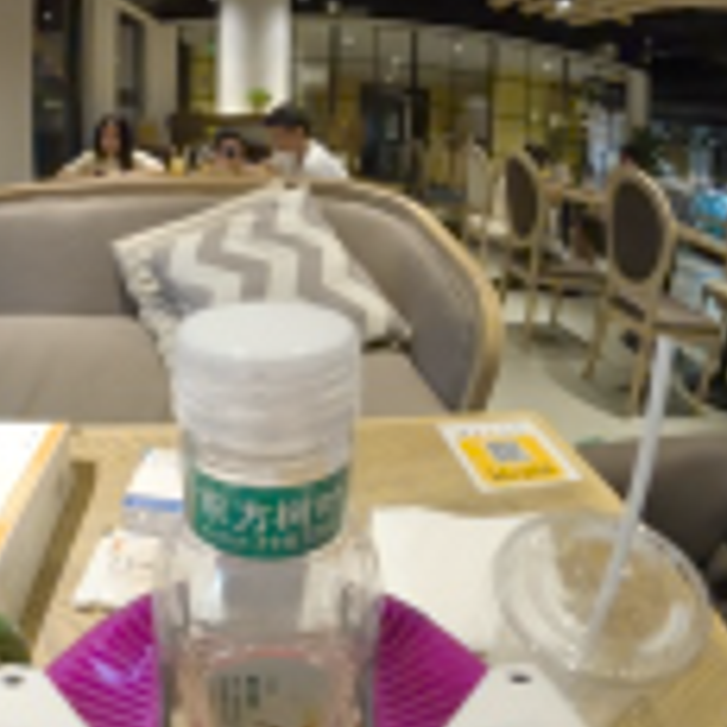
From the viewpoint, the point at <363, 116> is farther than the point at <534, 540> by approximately 5.6 m.
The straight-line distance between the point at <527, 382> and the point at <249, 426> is 2.5 m.
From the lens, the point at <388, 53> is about 5.5 m away.
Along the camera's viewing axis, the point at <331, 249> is 1.1 m out.
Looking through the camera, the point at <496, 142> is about 6.0 m away.
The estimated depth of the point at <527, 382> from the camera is 2.4 m.
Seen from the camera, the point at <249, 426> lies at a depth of 0.1 m.
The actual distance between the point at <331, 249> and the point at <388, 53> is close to 5.5 m.
